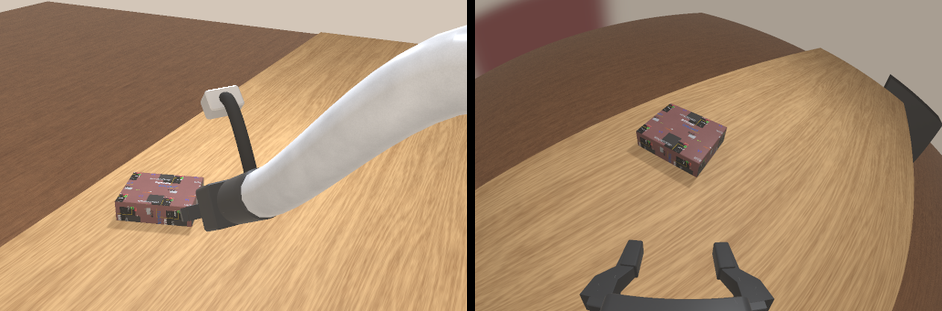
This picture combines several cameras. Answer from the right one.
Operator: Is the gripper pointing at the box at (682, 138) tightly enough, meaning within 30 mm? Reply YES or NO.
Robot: NO
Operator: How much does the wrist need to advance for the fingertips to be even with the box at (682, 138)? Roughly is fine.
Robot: About 22 cm.
